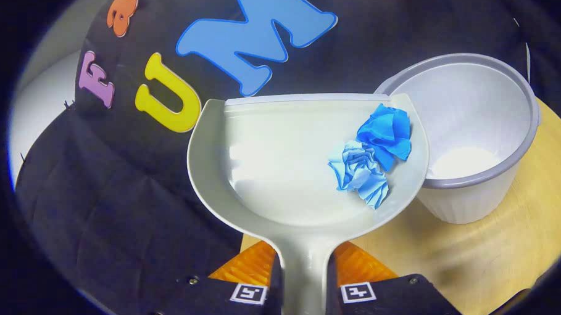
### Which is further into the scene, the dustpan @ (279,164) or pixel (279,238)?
dustpan @ (279,164)

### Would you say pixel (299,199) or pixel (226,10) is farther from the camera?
pixel (226,10)

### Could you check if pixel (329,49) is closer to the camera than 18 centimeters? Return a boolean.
False

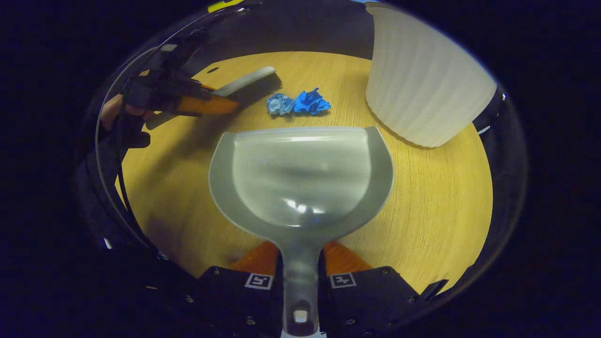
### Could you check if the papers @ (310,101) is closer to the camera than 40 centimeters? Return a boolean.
True

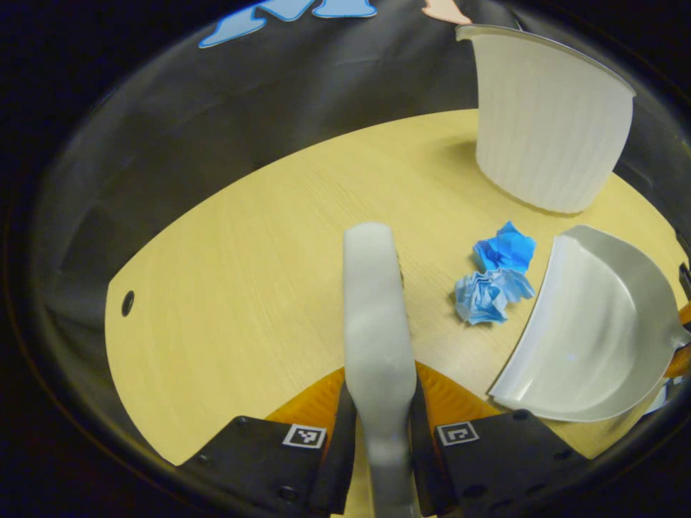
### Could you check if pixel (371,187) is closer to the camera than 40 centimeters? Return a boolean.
True

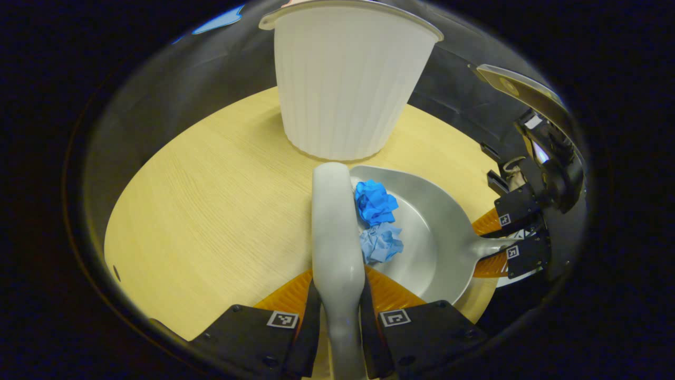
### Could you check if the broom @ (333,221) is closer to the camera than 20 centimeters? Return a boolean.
True

